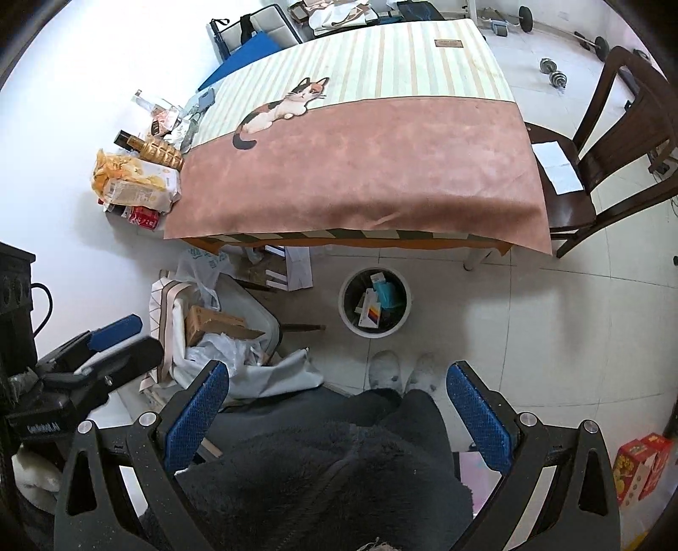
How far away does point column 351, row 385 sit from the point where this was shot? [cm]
111.3 cm or so.
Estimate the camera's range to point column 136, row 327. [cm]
I'd say 19.2 cm.
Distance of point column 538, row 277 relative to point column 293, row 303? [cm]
Just about 115.3 cm.
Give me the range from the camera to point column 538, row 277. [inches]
That's 34.1 in.
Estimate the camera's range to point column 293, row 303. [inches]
Roughly 50.7 in.
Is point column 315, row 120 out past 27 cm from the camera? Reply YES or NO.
YES
